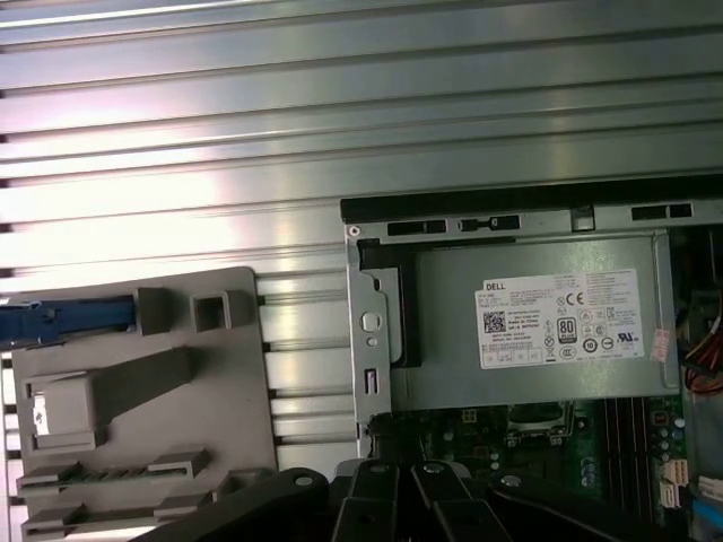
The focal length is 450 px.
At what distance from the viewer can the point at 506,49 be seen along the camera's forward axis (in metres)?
0.373

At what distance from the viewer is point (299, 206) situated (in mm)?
378

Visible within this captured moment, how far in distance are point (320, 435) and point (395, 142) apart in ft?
0.832

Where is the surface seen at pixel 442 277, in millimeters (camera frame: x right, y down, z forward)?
(39, 0, 214)

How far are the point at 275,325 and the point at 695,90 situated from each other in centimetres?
39.9

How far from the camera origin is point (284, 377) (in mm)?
376

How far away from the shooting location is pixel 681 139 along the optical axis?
1.196ft

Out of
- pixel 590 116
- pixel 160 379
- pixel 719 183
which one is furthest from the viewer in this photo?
pixel 590 116

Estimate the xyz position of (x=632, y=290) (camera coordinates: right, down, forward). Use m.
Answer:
(0.129, 0.007, 0.211)

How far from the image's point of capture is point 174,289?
14.82 inches

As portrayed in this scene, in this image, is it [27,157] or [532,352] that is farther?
[27,157]

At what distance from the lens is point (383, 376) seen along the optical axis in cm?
20.1

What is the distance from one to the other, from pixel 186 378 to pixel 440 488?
31.0 centimetres

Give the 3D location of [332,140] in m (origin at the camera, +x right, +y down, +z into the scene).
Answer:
(-0.024, -0.115, 0.378)

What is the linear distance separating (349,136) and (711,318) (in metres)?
0.319

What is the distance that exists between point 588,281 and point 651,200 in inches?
1.79

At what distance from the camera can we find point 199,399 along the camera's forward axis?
1.224 ft

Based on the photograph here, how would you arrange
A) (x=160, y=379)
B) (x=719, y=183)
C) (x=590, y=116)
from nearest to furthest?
(x=719, y=183), (x=160, y=379), (x=590, y=116)

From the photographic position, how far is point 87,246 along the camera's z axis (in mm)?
386

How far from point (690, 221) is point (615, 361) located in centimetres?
7.3

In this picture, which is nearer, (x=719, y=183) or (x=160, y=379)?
(x=719, y=183)

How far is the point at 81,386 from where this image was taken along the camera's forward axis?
0.234 metres

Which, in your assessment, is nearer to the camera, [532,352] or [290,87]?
[532,352]
